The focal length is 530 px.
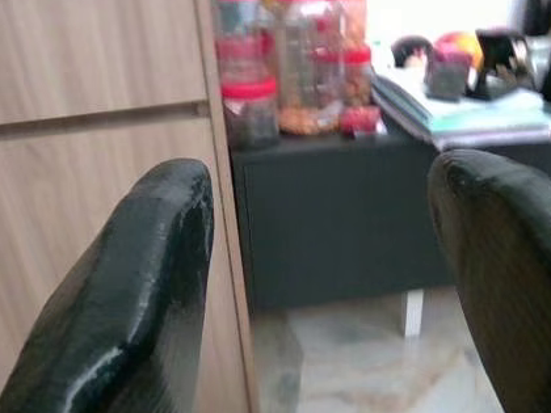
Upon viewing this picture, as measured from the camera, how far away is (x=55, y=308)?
6.0 centimetres

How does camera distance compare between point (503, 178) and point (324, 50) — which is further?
point (324, 50)

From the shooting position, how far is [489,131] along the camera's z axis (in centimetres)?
90.4

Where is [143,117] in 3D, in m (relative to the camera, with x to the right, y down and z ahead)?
(-0.168, -0.113, 0.687)

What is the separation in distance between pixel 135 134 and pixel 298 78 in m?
0.37

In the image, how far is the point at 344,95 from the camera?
3.327ft

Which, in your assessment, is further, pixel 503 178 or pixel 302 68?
pixel 302 68

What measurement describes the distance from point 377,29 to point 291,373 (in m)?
0.81

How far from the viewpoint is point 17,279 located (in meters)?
0.78

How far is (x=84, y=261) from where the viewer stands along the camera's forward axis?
2.56 inches

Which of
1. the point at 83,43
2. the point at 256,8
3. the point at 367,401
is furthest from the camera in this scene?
the point at 367,401

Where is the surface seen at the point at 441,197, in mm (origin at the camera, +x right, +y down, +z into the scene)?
(29, -2, 94)

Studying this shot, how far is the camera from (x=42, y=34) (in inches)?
24.36

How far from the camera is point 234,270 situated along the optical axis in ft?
2.67

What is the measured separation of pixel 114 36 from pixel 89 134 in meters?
0.13

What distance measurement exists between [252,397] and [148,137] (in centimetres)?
50.7

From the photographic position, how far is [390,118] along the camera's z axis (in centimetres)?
102.7

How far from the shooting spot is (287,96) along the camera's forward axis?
0.98 meters

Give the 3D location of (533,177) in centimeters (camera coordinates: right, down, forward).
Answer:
(3.6, -0.4, 7.5)

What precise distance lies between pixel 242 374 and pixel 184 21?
1.916ft

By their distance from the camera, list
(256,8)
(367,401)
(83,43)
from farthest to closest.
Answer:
(367,401), (256,8), (83,43)

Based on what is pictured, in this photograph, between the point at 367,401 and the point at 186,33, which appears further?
the point at 367,401

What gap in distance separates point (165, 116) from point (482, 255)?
0.65 metres
